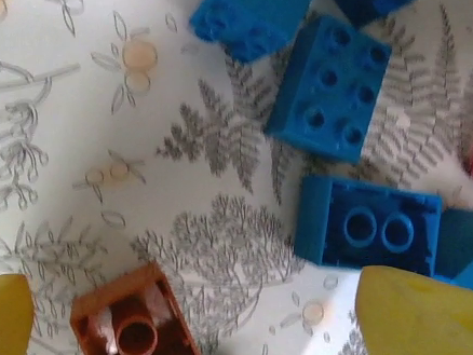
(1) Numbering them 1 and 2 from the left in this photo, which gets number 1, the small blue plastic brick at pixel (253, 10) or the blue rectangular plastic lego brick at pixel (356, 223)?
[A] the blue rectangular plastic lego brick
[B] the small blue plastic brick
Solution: [B] the small blue plastic brick
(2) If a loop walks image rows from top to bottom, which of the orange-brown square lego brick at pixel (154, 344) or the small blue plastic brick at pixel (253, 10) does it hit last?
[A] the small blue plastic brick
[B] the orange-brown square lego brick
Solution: [B] the orange-brown square lego brick
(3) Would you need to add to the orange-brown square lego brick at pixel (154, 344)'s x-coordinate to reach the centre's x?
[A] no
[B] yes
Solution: [B] yes
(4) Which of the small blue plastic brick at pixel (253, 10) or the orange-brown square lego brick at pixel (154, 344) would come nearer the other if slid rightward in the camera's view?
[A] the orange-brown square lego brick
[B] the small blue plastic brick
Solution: [A] the orange-brown square lego brick
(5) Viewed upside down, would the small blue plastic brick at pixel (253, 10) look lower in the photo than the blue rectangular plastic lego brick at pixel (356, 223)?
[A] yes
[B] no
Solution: [A] yes
